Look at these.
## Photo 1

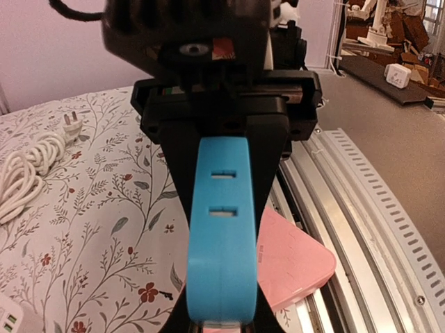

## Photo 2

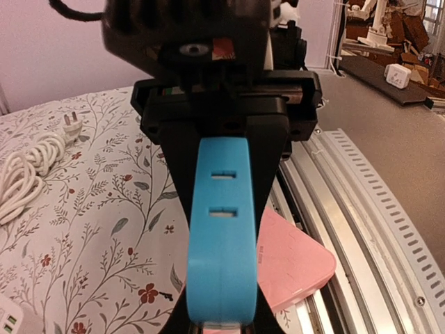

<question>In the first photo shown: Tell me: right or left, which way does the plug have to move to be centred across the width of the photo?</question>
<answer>Right</answer>
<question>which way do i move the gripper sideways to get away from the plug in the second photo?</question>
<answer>Right</answer>
